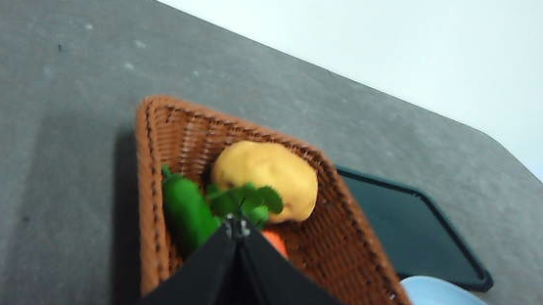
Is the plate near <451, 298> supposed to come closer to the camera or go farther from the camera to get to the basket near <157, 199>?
closer
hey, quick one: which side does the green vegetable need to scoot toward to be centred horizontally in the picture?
right
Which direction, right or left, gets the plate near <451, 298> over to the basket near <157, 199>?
left
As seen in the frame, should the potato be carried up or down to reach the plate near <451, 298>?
down
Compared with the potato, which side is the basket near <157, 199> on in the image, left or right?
left
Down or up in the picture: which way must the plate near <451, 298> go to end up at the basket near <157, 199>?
up
